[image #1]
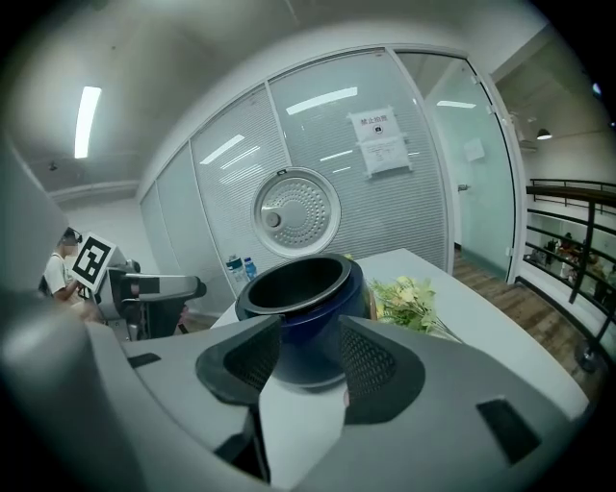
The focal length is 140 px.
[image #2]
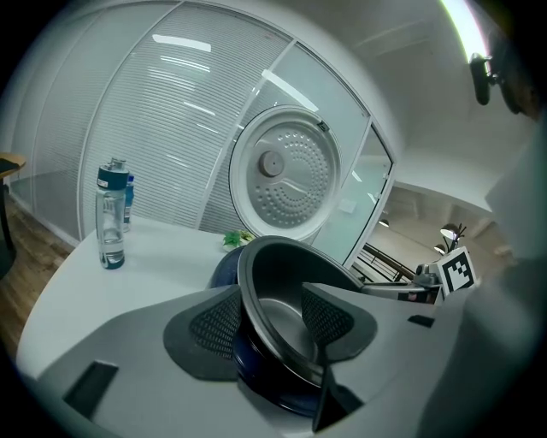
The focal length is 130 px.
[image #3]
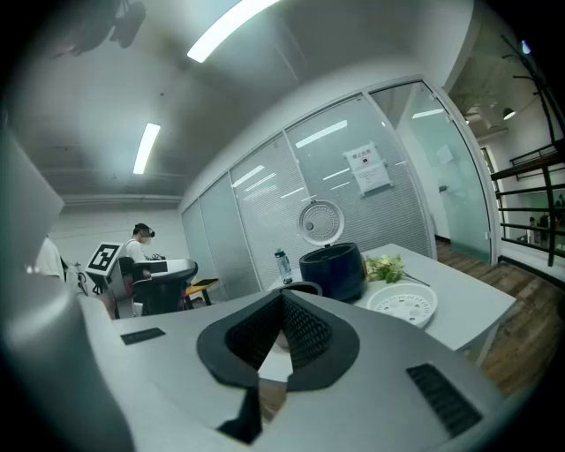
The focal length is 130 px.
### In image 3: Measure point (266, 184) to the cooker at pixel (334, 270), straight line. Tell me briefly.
I'd say 150.9 cm.

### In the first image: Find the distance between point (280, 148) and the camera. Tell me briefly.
It's roughly 102.0 cm from the lens.

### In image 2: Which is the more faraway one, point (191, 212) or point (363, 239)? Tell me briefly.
Point (363, 239), it's more distant.

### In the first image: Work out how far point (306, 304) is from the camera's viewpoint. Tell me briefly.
The camera is 19.4 cm from point (306, 304).

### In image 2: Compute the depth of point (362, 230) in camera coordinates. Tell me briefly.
It's roughly 168.9 cm from the lens.

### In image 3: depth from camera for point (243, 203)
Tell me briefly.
Approximately 195.8 cm.

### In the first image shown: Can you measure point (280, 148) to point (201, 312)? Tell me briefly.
Close to 272.6 cm.

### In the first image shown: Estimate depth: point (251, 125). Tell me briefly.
Roughly 101.9 cm from the viewpoint.

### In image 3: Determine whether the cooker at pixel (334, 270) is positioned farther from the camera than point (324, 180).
No.

